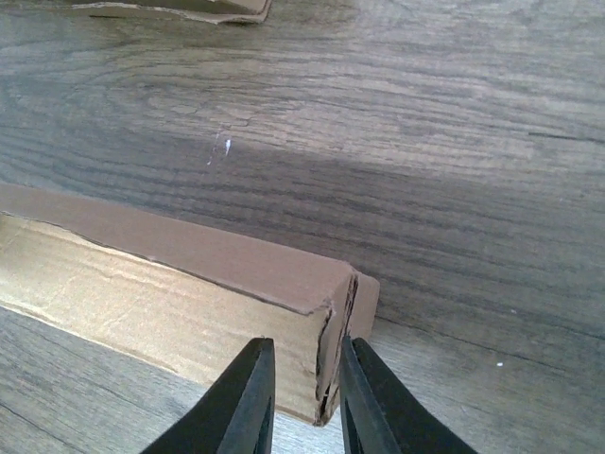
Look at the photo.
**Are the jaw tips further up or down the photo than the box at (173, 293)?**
Down

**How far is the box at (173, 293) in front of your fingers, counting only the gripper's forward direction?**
3.3 centimeters

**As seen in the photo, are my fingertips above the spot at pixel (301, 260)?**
No

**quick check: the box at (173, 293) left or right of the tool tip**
Left

